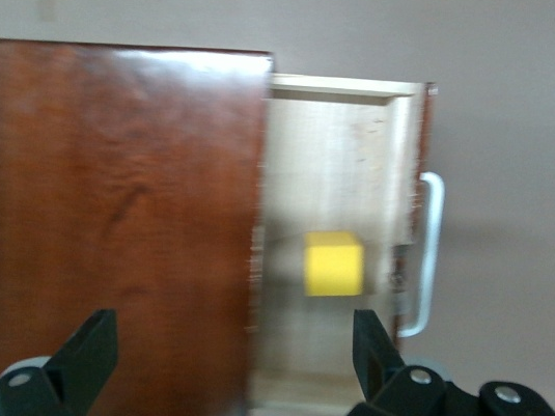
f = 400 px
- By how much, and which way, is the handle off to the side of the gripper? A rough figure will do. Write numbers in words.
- Seventeen centimetres right
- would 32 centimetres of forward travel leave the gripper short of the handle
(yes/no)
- No
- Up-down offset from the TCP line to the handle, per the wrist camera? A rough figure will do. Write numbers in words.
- Three centimetres up
